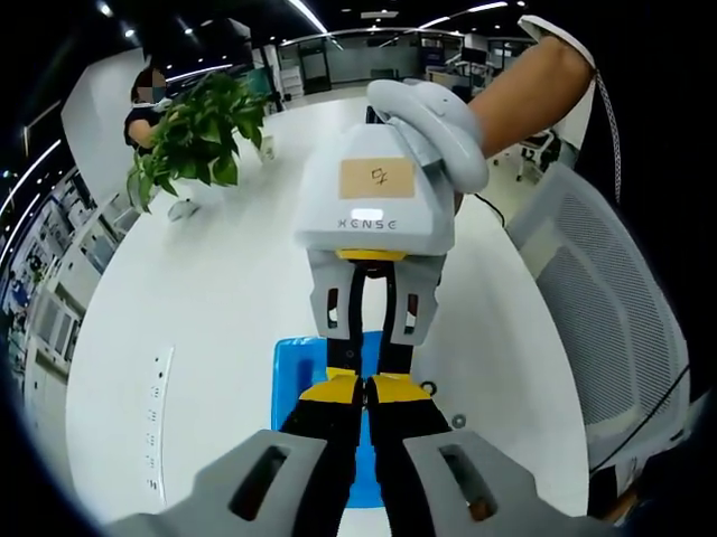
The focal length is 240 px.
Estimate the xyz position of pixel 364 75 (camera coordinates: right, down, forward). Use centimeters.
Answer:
(4.5, -478.9, 439.4)

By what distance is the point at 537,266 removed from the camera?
0.339 m

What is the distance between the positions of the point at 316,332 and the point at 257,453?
9.47 inches

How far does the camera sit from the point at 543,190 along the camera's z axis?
279 millimetres

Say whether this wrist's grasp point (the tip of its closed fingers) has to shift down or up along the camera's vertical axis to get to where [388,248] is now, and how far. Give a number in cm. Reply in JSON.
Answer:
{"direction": "up", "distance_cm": 6.5}

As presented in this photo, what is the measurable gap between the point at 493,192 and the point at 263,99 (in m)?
1.834

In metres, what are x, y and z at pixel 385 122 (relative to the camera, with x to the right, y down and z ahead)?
(0.010, -0.065, 0.089)

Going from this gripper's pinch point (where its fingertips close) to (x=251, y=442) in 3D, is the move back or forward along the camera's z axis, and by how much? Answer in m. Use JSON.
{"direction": "back", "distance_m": 0.068}

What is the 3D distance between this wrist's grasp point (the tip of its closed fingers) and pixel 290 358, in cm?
14.3

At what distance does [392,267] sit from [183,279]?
437mm

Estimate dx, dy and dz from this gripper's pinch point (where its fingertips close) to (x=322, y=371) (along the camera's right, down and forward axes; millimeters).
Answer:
(-49, 57, 129)

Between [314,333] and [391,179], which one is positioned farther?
[314,333]

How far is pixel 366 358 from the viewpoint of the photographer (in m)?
0.245

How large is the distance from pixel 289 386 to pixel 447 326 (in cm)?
19.3

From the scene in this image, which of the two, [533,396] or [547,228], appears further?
[547,228]

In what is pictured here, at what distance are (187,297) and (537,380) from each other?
0.545 meters

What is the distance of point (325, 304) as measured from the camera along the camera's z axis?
0.149m

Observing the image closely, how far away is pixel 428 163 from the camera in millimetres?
79

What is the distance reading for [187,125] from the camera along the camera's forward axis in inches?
12.53

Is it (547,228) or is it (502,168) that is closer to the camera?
(547,228)

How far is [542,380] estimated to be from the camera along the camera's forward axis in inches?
7.79

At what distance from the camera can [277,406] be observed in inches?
7.00

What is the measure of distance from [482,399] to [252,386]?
265 mm

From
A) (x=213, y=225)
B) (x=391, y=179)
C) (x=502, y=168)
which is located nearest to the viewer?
(x=391, y=179)

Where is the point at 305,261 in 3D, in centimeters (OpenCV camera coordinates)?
(-8.9, -1.2, 35.8)

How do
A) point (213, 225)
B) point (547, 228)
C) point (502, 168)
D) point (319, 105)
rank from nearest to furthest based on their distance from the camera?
point (547, 228)
point (213, 225)
point (319, 105)
point (502, 168)

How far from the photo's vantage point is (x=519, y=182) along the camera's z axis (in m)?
1.763
